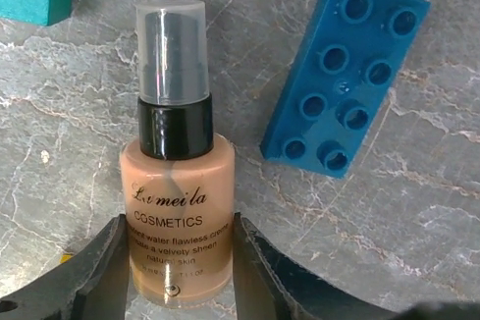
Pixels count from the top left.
Quick check: width of the peach foundation bottle in inches? Tell me briefly. The width across the peach foundation bottle works out to 1.3 in.
Need to know how long the peach foundation bottle is before moving on. Measure in inches. Tell me briefly. A ruler laid along the peach foundation bottle would read about 3.7 in.
